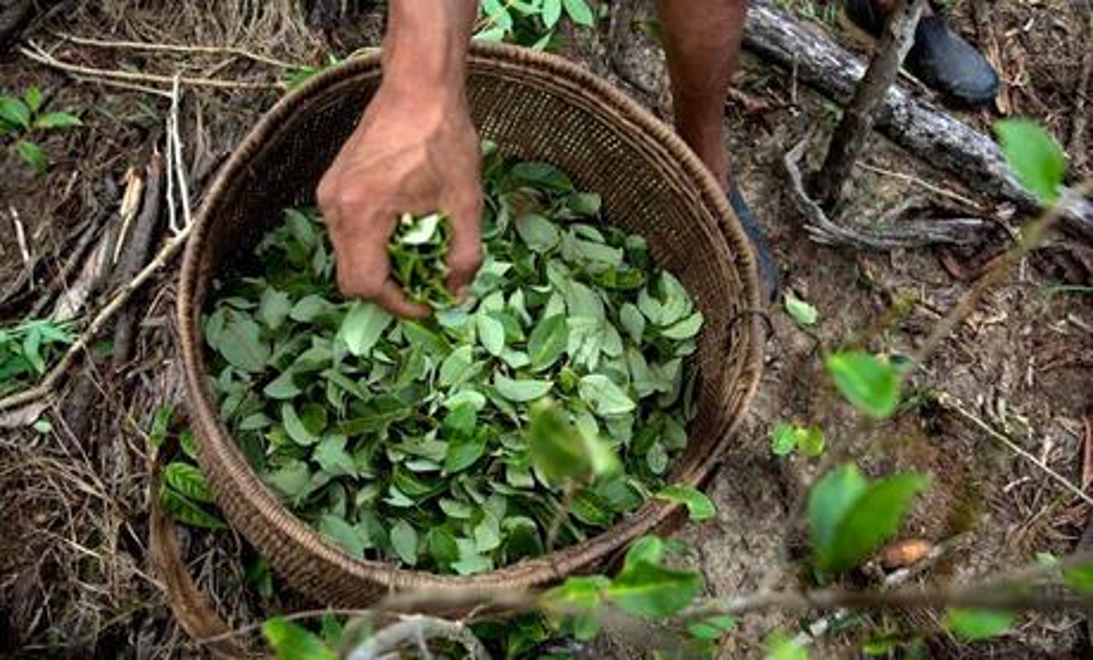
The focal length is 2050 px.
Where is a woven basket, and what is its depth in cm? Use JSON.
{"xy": [526, 131], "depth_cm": 168.4}
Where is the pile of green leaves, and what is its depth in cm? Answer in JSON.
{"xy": [462, 381], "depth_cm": 152.2}
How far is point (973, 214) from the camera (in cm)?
186.6
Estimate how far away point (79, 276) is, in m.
1.672
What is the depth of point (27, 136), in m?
1.722
